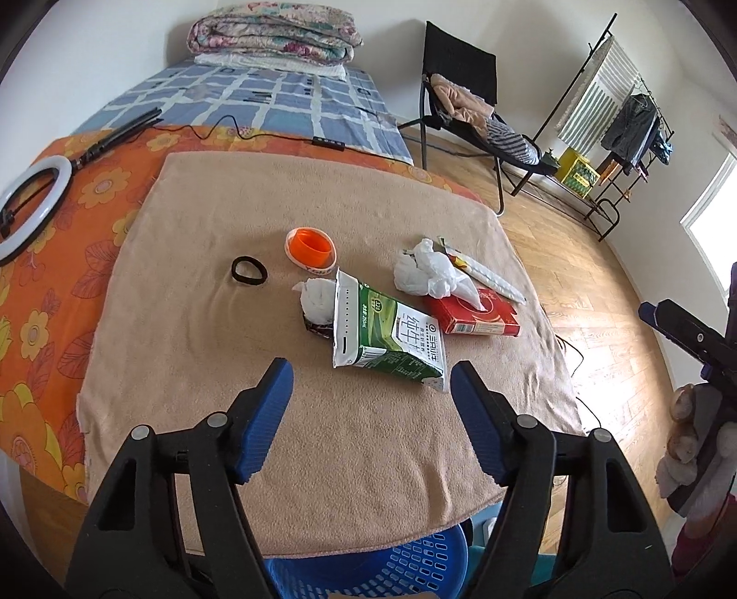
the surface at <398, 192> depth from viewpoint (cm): 47.3
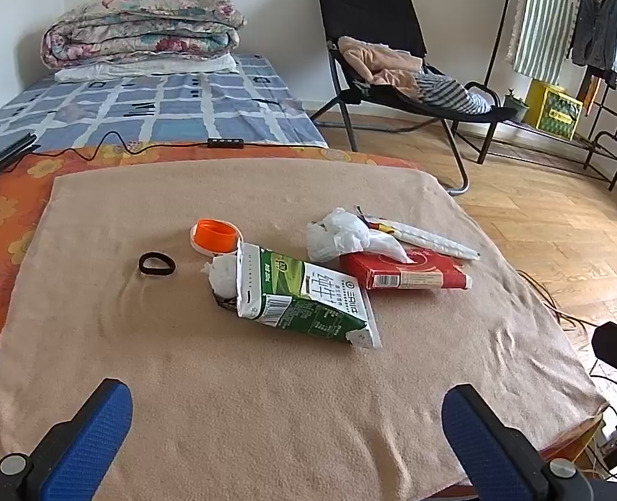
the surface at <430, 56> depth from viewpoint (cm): 184.1
